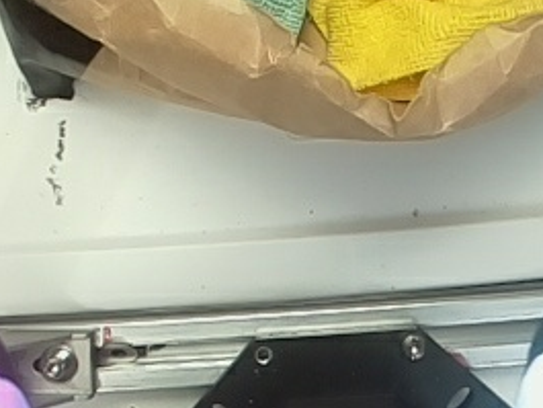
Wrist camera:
[request] From this vantage point, how far off is the point at [486, 302]?
[reply] Roughly 0.289 m.
[request] Find the bag and give the pixel.
[reply] [181, 62]
